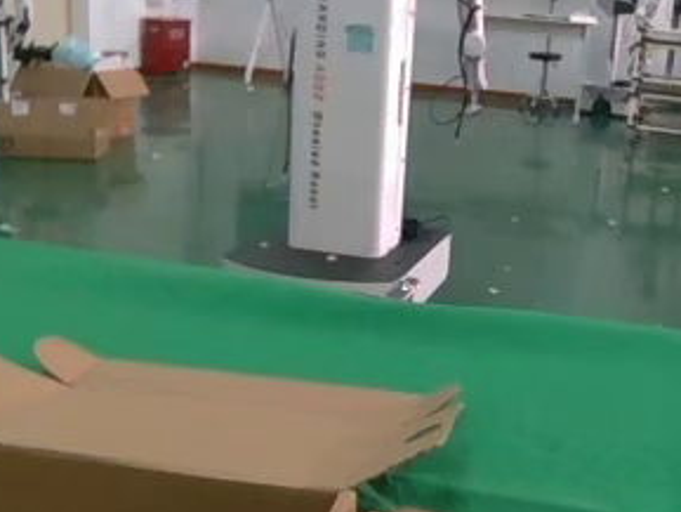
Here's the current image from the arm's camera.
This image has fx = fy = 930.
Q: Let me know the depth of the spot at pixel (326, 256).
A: 2.66 metres
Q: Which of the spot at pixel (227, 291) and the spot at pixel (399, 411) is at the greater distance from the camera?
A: The spot at pixel (227, 291)
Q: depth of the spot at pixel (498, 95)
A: 6.63 metres
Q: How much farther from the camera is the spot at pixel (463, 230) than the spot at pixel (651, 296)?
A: 0.71 metres
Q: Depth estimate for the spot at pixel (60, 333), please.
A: 0.77 metres
